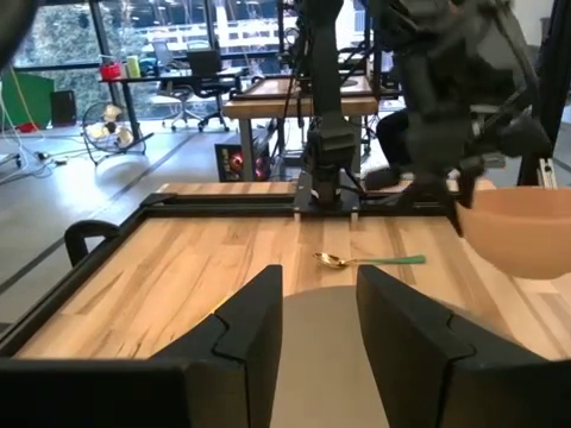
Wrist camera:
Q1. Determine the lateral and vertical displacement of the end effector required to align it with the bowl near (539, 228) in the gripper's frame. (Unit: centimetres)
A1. 22.7 cm right, then 7.7 cm down

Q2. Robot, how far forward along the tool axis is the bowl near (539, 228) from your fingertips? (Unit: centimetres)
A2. approximately 23.9 cm

